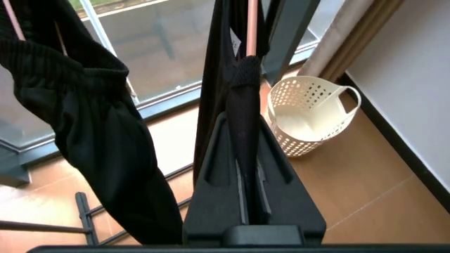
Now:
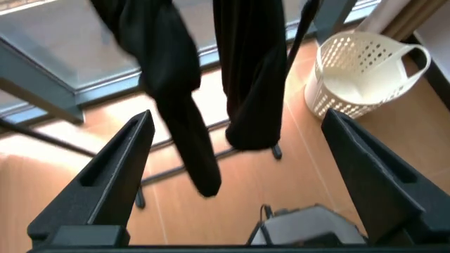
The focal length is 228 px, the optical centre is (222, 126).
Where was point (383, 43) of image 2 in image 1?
[322, 84]
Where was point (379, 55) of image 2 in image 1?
[321, 94]
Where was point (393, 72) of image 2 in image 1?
[334, 108]
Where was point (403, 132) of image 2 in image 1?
[353, 159]
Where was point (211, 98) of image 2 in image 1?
[172, 143]
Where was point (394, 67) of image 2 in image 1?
[334, 104]
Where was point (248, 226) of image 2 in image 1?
out of view
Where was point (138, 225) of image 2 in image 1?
out of view
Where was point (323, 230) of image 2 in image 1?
out of view
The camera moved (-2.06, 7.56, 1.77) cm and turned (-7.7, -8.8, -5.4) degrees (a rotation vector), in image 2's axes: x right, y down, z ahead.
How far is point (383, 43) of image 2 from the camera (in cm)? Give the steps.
In image 1: (322, 84)
Lens distortion: small
With the camera's turn undone = (322, 84) rotated by (7.7, 8.8, 5.4) degrees = (377, 59)
Disparity in y = 59 - 43 = 16 px
Pixels from centre = 59 - 126 = -67 px
Depth = (focal length * move down - pixels from centre * move ahead) / disparity = (228 * 7.56 - (-67) * 1.77) / 16 = (1723.68 - (-118.59)) / 16 = 1842.27 / 16 = 115.1 cm
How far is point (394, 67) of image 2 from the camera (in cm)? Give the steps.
In image 1: (334, 104)
Lens distortion: small
With the camera's turn undone = (334, 104) rotated by (7.7, 8.8, 5.4) degrees = (388, 83)
Disparity in y = 83 - 67 = 16 px
Pixels from centre = 83 - 126 = -43 px
Depth = (focal length * move down - pixels from centre * move ahead) / disparity = (228 * 7.56 - (-43) * 1.77) / 16 = (1723.68 - (-76.11)) / 16 = 1799.79 / 16 = 112.5 cm
